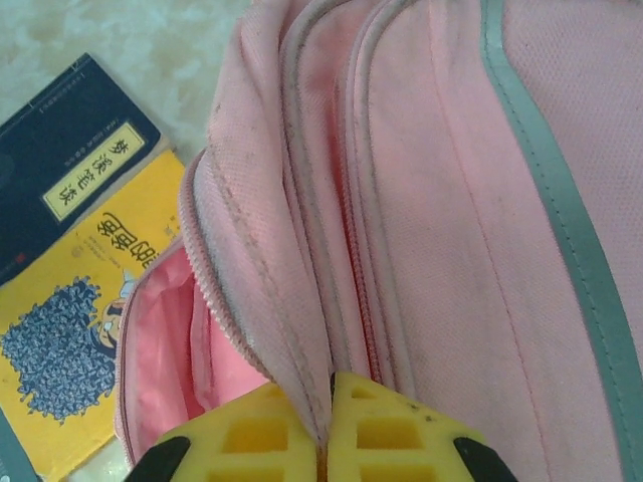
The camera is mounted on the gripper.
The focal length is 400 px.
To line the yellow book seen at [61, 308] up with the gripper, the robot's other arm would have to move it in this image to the right.
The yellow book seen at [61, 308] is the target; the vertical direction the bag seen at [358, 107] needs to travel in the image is down.
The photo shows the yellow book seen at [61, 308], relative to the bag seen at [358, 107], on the left.
